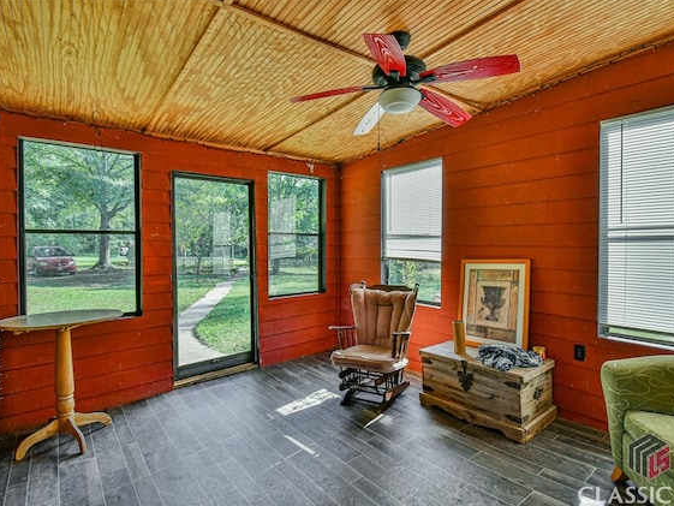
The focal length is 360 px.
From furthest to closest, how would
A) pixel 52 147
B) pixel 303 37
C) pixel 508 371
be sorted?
pixel 52 147
pixel 508 371
pixel 303 37

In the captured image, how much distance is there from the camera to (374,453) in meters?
2.52

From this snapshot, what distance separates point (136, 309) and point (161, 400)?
0.91m

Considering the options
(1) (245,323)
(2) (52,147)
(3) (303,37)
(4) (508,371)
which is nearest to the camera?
(3) (303,37)

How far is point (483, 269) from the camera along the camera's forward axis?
3.41 meters

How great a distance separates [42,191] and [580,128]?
4.46m

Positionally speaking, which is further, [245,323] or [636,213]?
[245,323]

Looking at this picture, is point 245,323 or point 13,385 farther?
point 245,323

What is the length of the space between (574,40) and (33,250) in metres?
4.43

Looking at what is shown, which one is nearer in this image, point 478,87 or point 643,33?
point 643,33

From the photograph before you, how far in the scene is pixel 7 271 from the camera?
9.60ft

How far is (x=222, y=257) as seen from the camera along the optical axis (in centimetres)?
412

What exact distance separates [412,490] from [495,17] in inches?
112

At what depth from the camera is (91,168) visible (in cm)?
334

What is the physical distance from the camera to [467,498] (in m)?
2.05

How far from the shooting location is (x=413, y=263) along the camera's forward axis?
13.7 feet

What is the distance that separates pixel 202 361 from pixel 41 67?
294cm

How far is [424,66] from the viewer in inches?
84.8

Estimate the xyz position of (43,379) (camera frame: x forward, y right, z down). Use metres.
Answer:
(3.06, -2.45, 1.06)

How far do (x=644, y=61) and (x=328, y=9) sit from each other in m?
2.26

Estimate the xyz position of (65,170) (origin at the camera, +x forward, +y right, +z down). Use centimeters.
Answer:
(323, -240, -73)

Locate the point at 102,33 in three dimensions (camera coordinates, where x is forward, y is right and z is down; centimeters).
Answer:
(207, -133, -125)

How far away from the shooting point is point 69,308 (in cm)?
325
